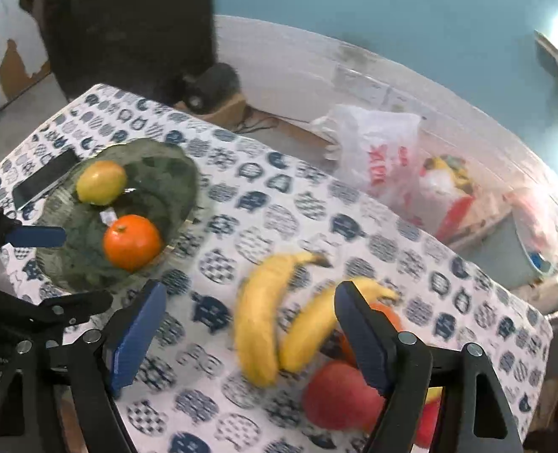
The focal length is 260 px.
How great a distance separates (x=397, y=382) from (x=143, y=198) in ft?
1.209

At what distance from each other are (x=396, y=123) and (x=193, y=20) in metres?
0.744

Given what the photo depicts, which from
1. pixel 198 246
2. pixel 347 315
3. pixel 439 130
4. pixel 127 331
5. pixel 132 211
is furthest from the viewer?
pixel 439 130

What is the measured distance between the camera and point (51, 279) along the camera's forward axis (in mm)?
215

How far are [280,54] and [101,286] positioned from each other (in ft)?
2.772

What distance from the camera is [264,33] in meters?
0.704

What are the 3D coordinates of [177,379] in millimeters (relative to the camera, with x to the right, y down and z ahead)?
(-93, 150, 207)

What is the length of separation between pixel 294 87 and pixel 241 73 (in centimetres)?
23.4

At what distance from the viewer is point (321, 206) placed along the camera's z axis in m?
0.330

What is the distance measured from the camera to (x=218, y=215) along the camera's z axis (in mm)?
311

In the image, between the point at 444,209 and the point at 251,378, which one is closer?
the point at 251,378

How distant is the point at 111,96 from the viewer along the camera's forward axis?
0.444 m

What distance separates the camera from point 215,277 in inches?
10.20

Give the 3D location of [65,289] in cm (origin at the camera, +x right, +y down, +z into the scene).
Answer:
(-24.6, 7.8, 22.1)

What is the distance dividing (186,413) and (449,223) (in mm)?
707

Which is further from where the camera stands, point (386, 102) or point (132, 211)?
point (386, 102)

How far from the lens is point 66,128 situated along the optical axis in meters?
0.401

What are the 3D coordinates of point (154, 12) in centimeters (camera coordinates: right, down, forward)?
(-35.0, -64.2, 51.3)

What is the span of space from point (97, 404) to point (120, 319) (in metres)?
0.037

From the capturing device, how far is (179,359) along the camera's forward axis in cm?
21.6

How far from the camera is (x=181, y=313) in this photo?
235 millimetres

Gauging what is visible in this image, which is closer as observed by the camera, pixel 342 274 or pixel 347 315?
pixel 347 315

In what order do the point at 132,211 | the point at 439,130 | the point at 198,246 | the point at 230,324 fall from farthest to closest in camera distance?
the point at 439,130 > the point at 132,211 > the point at 198,246 > the point at 230,324
